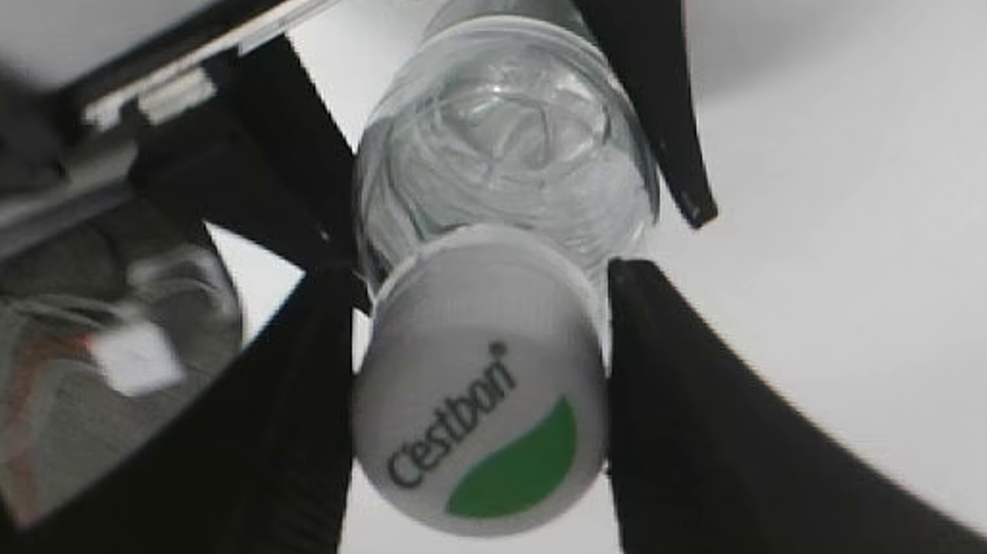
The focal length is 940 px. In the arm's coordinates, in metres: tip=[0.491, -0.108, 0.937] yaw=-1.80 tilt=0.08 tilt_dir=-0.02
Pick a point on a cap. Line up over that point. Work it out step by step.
Cap: at (483, 410)
Going straight down, the gripper lands at: (484, 337)
Gap right in the image: about 0.000 m
Gap up in the image: about 0.002 m
Image right, in the arm's axes = (cos(yaw), sin(yaw)) = (cos(-1.80), sin(-1.80)) = (-0.227, -0.974)
Image up, in the arm's axes = (-sin(yaw), cos(yaw)) = (0.974, -0.227)
Move = gap right * image right + gap up * image up = 0.000 * (-0.227, -0.974) + 0.002 * (0.974, -0.227) = (0.002, 0.000) m
Target = tip + move = (0.491, -0.108) + (0.002, 0.000) = (0.493, -0.108) m
Distance to move = sqrt(0.002^2 + 0.000^2) = 0.002 m
Lined up before the move (within 0.02 m)? 0.002 < 0.02, so yes
